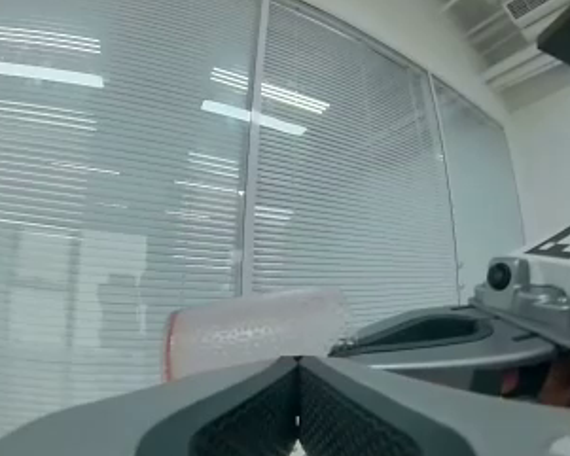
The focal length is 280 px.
- range the point at (277, 131) to the blinds @ (78, 176): 63.4cm
- nearer of the point at (178, 252) and the point at (266, 91): the point at (178, 252)
- the point at (224, 267) distance to camera: 81.2cm
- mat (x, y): not in frame
